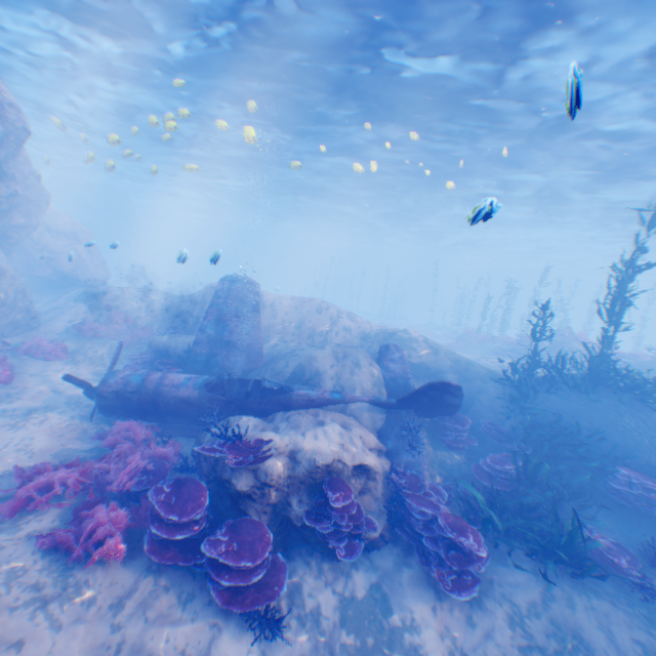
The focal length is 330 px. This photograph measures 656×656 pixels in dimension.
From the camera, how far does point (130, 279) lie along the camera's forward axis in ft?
146

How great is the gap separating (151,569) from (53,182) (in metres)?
53.7

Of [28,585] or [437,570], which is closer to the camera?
[28,585]

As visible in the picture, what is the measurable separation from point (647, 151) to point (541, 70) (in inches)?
351

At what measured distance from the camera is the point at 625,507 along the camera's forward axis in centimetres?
834

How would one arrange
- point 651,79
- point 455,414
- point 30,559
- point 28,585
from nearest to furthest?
point 28,585 → point 30,559 → point 455,414 → point 651,79

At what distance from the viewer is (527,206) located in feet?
88.3

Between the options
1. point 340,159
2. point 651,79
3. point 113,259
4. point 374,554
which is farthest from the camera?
point 113,259

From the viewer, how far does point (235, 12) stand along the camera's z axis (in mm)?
11094

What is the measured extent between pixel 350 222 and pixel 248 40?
34336mm

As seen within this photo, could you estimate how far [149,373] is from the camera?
973cm

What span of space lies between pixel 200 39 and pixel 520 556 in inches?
763

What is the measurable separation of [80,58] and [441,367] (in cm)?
2144

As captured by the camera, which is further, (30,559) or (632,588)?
(632,588)

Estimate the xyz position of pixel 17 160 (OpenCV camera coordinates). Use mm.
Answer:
(-14165, -7656, 14984)

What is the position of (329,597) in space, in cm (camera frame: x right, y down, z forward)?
(3, 513, 625)

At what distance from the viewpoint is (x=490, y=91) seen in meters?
13.2

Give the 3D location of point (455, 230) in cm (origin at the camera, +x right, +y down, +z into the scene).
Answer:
(1560, -1197, 4009)

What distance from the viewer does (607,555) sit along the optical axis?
275 inches

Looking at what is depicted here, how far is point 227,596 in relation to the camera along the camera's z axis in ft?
18.1

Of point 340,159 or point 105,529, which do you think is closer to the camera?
point 105,529

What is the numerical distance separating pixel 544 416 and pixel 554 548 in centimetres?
441

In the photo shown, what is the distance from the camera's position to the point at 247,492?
6742mm
